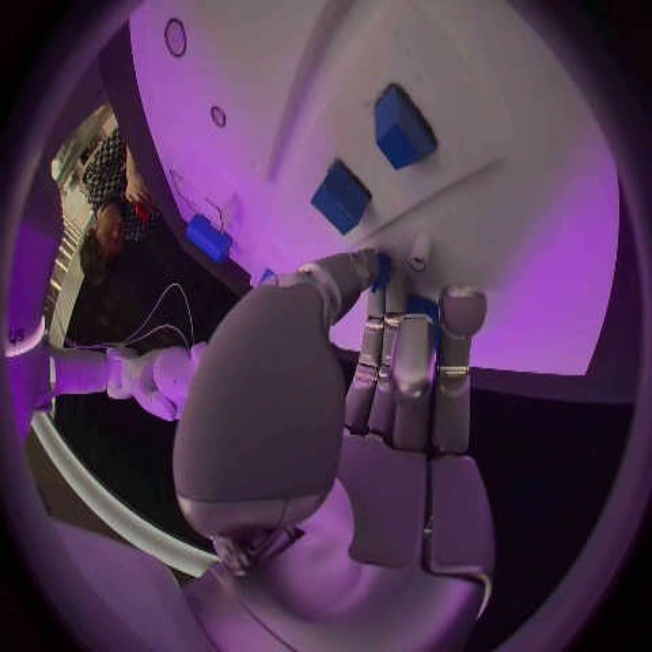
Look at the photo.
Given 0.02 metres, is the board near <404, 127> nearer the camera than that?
No.
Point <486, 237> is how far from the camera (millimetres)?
63 millimetres.
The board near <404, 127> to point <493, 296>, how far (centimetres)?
9.5 centimetres.
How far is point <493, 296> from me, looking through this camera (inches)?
3.3 inches.
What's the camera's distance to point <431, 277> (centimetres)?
10.5 centimetres.
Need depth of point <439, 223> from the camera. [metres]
0.075 metres.
